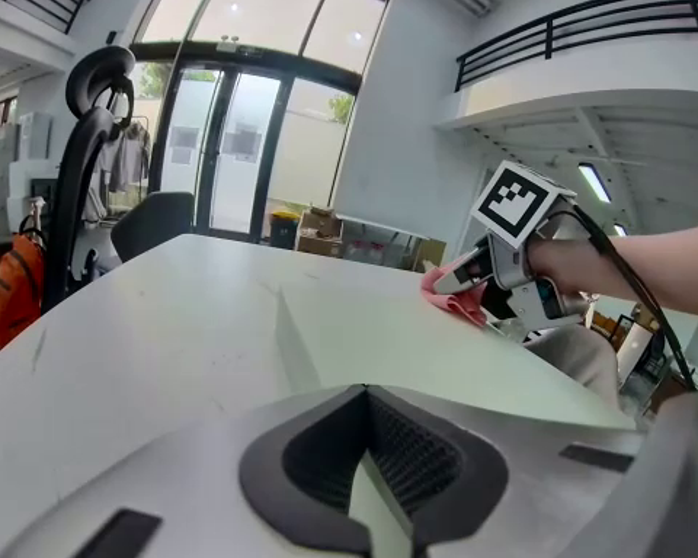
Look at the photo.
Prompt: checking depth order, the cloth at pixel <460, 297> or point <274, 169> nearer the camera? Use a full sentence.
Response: Depth-wise, of the cloth at pixel <460, 297> and point <274, 169>, the nearer is the cloth at pixel <460, 297>.

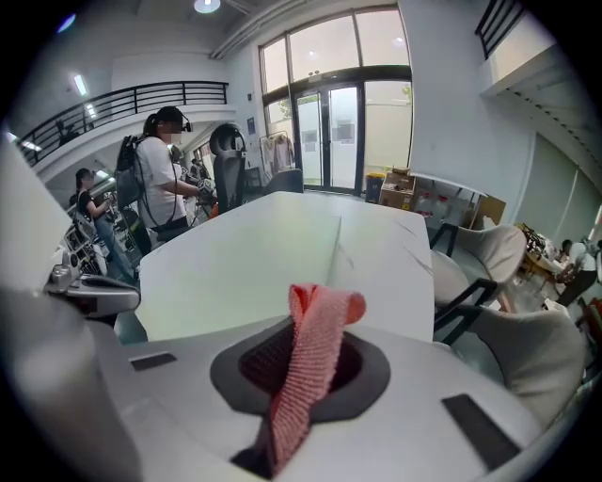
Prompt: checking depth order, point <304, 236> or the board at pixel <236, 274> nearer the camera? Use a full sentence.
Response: Depth-wise, of point <304, 236> and the board at pixel <236, 274>, the nearer is the board at pixel <236, 274>.

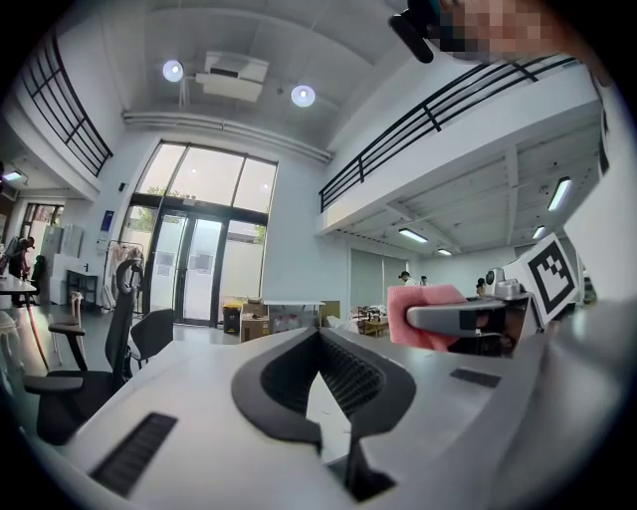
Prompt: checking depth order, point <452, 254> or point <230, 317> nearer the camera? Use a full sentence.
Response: Depth-wise, of point <452, 254> and point <230, 317>, the nearer is point <230, 317>.

